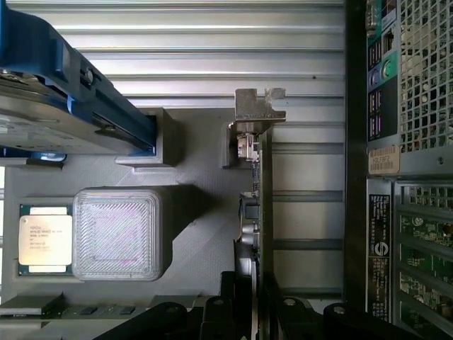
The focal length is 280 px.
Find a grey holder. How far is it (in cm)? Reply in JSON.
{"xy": [197, 212], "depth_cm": 22.4}
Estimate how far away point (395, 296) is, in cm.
20.2
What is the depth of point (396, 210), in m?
0.204
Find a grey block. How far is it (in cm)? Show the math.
Pixel: (121, 234)
Endpoints: (133, 187), (133, 280)
Apparent size = 280 - 187 = 93 px
Physical size ~ 2.8 cm
Depth = focal length * physical size / apparent size = 280 * 2.8 / 93 = 8.4 cm
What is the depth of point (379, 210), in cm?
20.7
